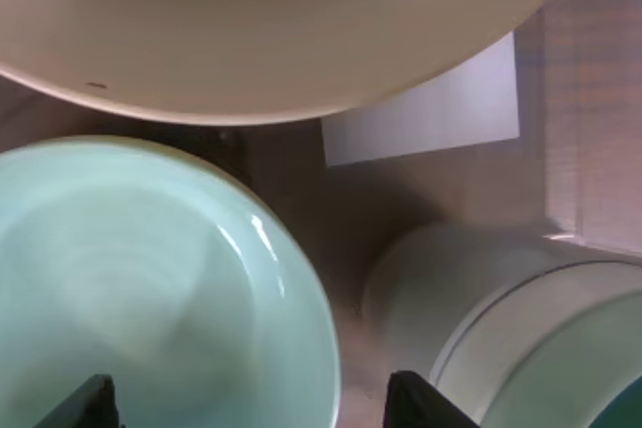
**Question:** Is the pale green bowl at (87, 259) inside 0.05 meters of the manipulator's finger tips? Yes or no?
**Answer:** No.

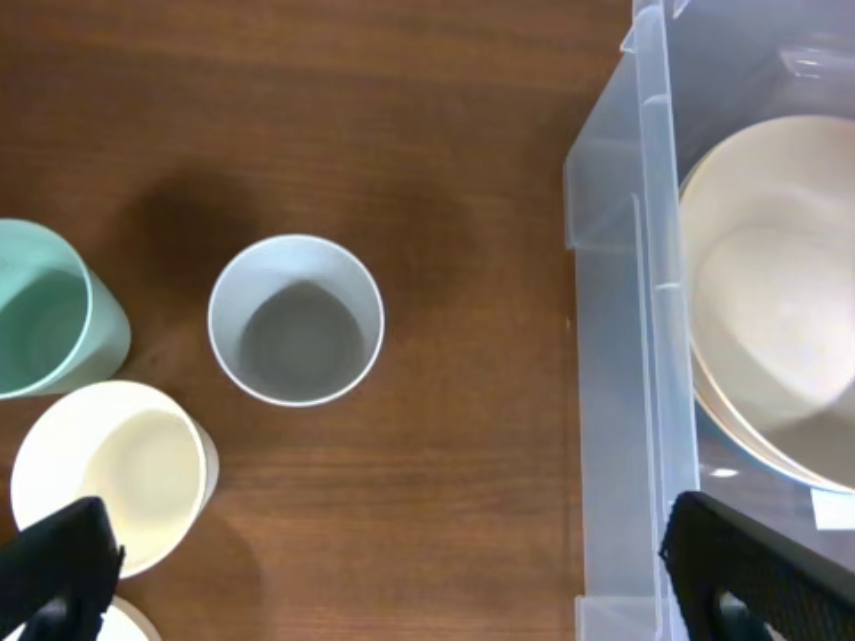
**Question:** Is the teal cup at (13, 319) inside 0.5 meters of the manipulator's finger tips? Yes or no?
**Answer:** Yes.

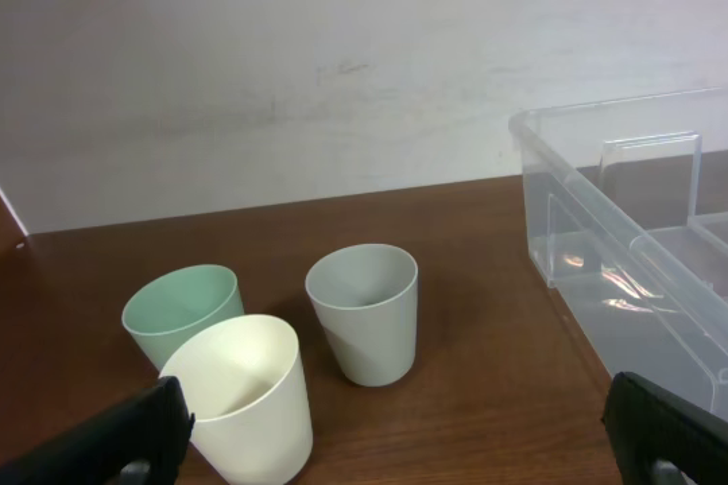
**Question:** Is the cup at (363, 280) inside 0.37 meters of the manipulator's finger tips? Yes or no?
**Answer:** Yes.

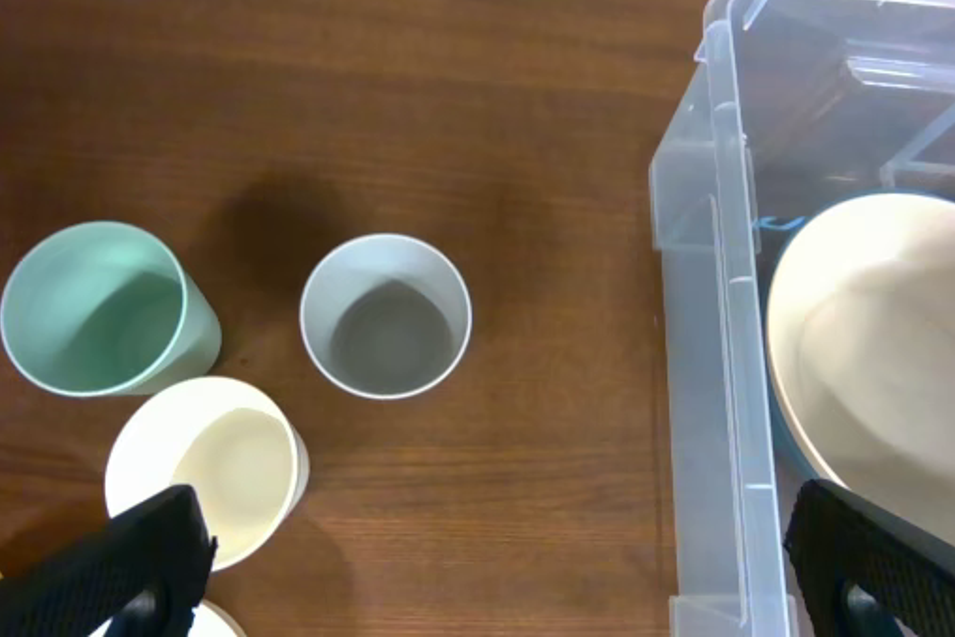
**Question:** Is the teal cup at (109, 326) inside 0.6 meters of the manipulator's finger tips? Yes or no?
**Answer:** Yes.

